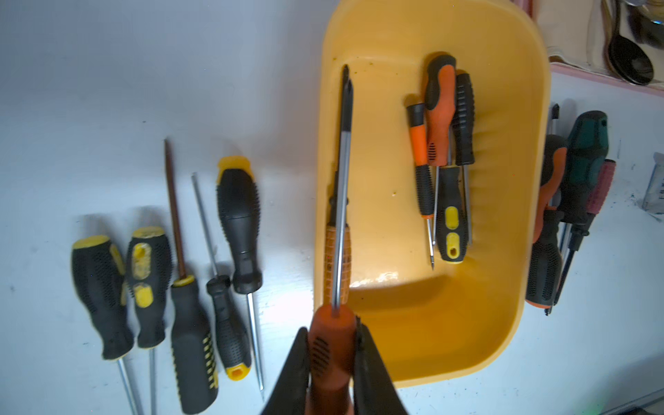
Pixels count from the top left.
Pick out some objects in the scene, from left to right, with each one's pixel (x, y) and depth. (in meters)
1. black yellow screwdriver: [98, 267], 0.150 m
2. black yellow screwdriver: [149, 271], 0.157 m
3. black yellow screwdriver: [194, 363], 0.168 m
4. black screwdriver: [232, 340], 0.177 m
5. black screwdriver: [238, 204], 0.161 m
6. yellow plastic tray: [426, 325], 0.209 m
7. black screwdriver: [463, 119], 0.199 m
8. green screwdriver: [588, 142], 0.229 m

